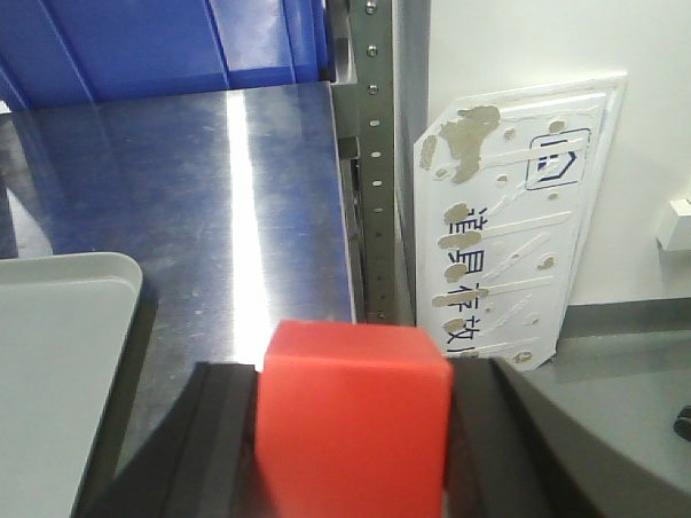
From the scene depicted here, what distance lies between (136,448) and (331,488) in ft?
0.73

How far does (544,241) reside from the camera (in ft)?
3.17

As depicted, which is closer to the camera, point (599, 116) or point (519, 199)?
point (599, 116)

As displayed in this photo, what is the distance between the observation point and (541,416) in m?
0.09

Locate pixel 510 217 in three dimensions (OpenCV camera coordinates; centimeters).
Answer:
(26.7, -6.8, 91.7)

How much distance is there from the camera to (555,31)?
74.6cm

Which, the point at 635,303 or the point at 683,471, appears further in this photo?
the point at 635,303

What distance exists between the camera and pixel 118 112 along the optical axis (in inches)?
21.00

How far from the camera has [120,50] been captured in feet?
1.73

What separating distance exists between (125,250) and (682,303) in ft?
3.65

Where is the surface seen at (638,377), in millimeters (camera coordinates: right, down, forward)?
(585, 237, 1146)

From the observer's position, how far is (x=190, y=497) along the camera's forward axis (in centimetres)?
7.7

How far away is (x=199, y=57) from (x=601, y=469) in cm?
54.4

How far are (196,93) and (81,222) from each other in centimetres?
20.9

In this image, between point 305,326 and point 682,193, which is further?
point 682,193

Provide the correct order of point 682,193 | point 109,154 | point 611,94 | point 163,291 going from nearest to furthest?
1. point 163,291
2. point 109,154
3. point 611,94
4. point 682,193

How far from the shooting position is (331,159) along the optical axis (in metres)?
0.46

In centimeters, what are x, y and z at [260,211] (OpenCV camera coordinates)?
(-6.2, -3.5, 41.3)

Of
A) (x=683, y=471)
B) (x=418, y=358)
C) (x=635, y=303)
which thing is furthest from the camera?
(x=635, y=303)

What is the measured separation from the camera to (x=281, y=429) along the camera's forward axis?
0.10 m

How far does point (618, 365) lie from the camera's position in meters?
1.17

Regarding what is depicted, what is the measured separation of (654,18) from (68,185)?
2.409 feet
